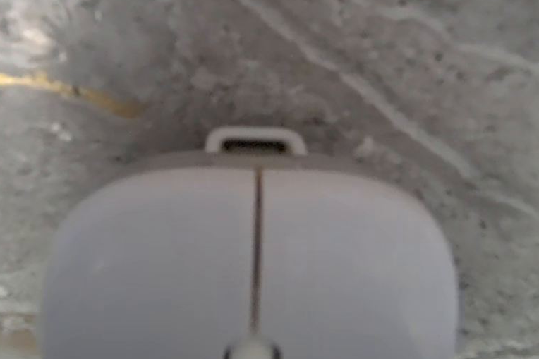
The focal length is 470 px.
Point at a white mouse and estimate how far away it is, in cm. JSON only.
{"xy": [250, 317], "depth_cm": 6.1}
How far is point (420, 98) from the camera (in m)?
0.07
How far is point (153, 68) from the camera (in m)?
0.07
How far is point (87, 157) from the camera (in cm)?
7.2
